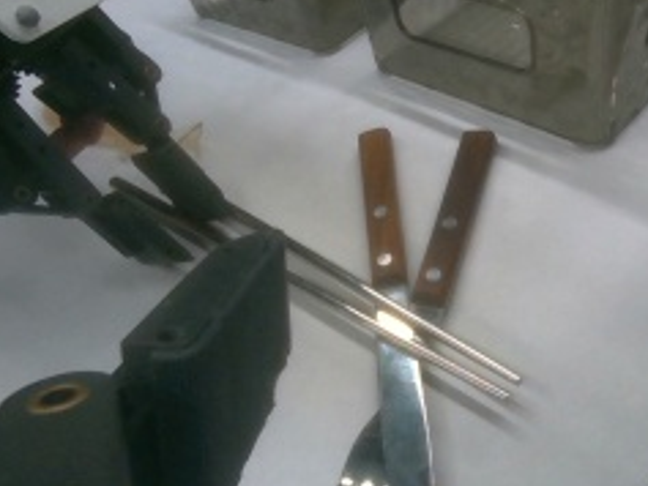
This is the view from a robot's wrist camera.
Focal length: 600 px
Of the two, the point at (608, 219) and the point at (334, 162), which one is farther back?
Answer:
point at (334, 162)
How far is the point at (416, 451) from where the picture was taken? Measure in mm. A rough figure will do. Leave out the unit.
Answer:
178
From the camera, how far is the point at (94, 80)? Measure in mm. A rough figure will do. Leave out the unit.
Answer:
245
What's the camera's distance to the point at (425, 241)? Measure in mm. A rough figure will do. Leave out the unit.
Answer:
244
